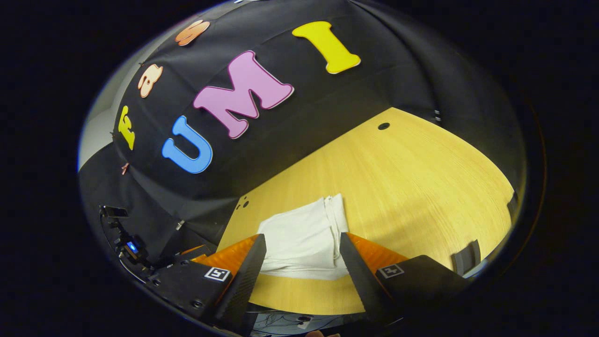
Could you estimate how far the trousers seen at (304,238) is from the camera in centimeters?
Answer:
36.5cm
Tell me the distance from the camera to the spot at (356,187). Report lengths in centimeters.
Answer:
42.1cm
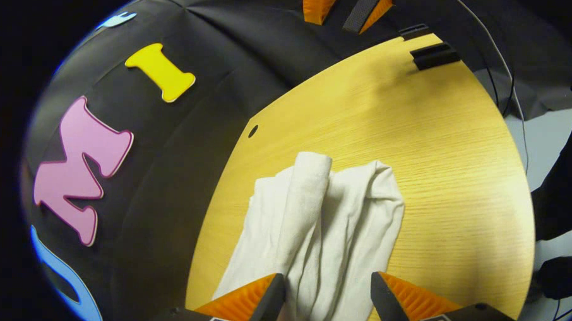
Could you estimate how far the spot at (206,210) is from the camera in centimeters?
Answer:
59.7cm
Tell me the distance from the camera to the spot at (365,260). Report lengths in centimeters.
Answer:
14.1cm
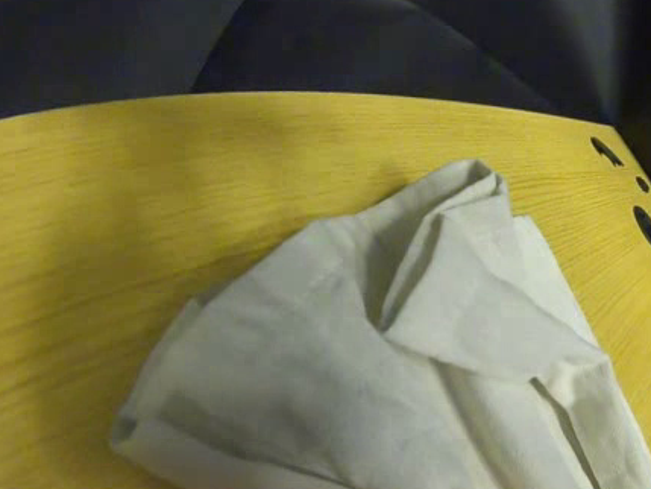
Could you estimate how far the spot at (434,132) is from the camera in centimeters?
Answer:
27.1cm
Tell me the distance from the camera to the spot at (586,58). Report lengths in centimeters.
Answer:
44.7cm
